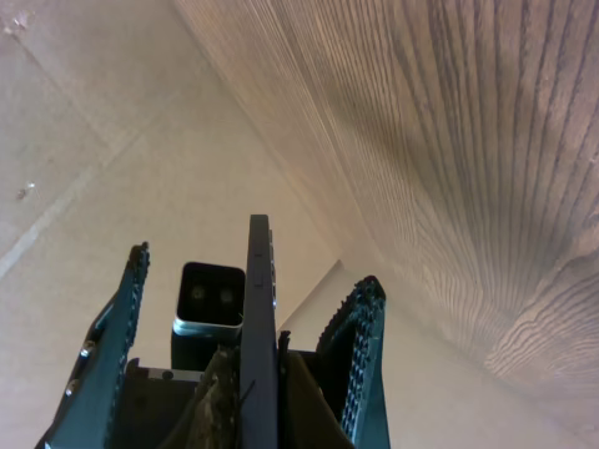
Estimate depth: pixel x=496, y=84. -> 0.197 meters from the camera.
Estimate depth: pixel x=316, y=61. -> 0.286 meters from the camera.
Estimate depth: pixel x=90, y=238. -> 0.450 meters from the camera.
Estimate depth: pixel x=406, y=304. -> 0.893 meters from the camera.
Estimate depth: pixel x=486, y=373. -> 0.876 meters from the camera.
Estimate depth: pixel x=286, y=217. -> 0.728 meters from the camera.
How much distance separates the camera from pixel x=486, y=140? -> 0.238 meters.
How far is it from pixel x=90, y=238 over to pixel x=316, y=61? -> About 0.328 meters, straight-line.
